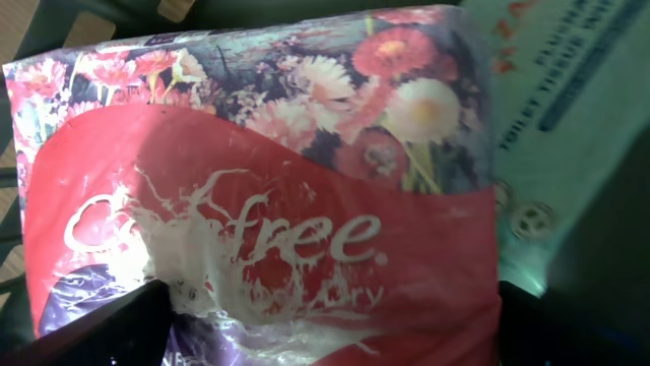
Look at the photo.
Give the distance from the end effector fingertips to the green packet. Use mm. Approx. 109 mm
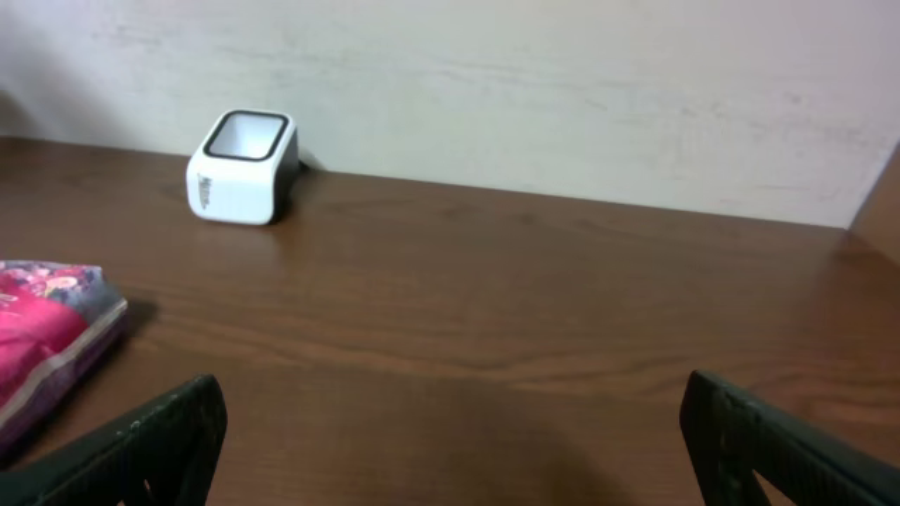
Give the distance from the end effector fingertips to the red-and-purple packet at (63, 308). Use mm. Approx. 283 mm
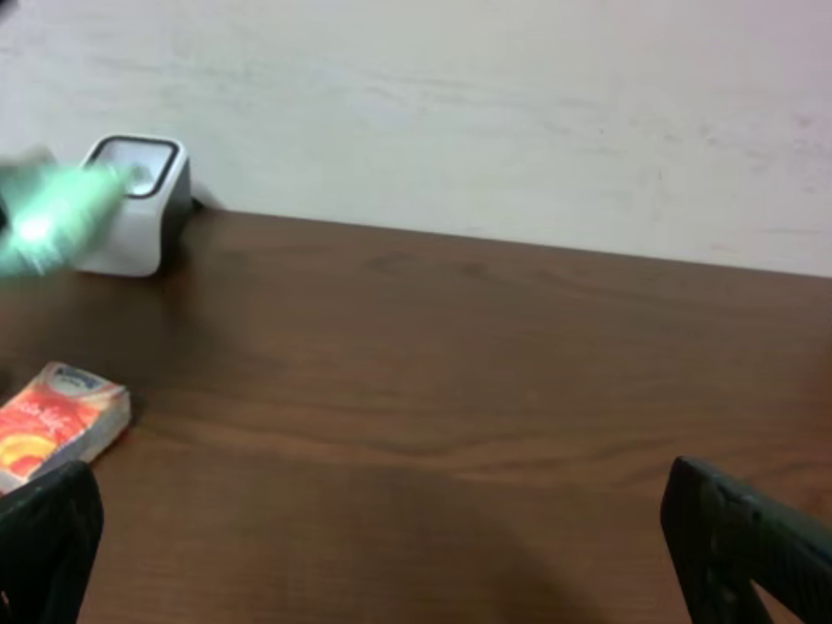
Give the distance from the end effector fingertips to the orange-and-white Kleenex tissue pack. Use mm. Approx. 250 mm
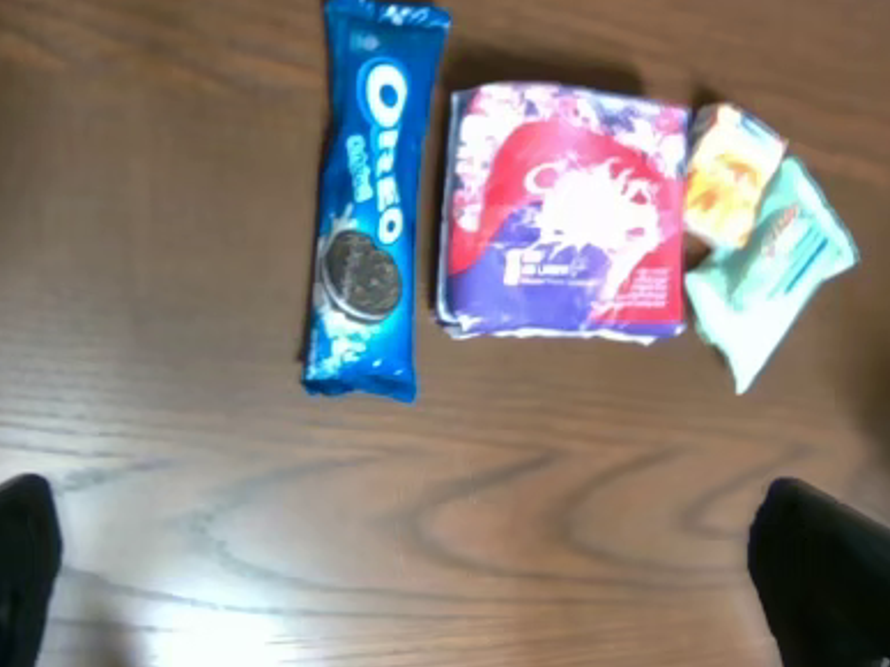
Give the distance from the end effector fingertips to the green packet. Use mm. Approx. 396 mm
